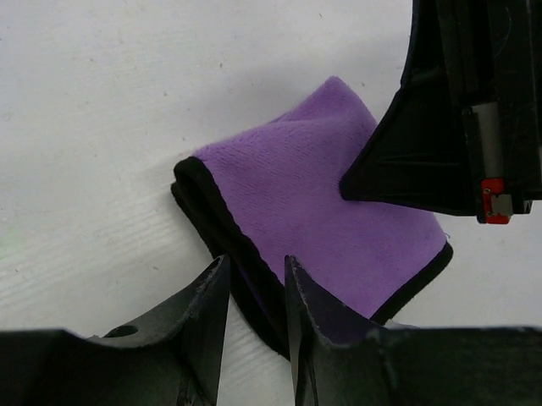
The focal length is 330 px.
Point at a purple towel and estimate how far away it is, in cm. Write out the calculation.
Position in the image: (258, 194)
Opposite edges: (257, 127), (369, 317)
Span in the image = sqrt((369 - 257)^2 + (317 - 127)^2) = 221 px
Real span ≈ 12.9 cm
Distance from the camera = focal length * real span / span in the image = 330 * 12.9 / 221 = 19.3 cm
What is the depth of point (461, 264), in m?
0.26
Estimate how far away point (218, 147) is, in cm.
16.8
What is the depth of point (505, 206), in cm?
12.5
